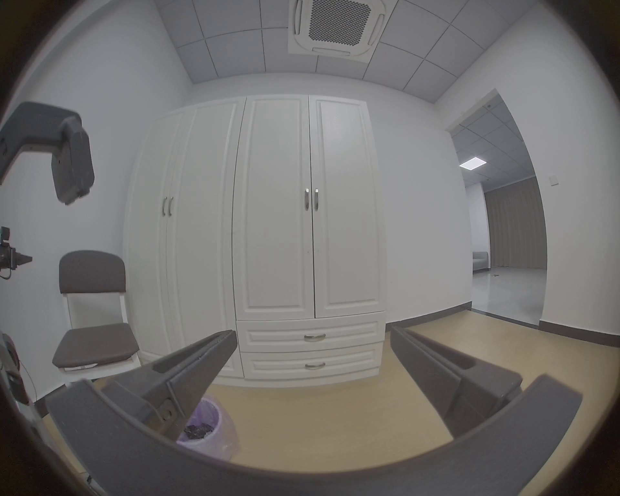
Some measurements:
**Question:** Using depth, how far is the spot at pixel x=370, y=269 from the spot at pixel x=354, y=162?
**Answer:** Roughly 2.0 ft

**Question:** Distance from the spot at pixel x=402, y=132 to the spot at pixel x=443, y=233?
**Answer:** Roughly 4.1 ft

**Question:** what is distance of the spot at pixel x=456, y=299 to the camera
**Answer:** Roughly 5.1 ft

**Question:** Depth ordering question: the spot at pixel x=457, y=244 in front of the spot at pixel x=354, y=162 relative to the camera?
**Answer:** No

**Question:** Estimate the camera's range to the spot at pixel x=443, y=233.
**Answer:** Roughly 5.0 ft

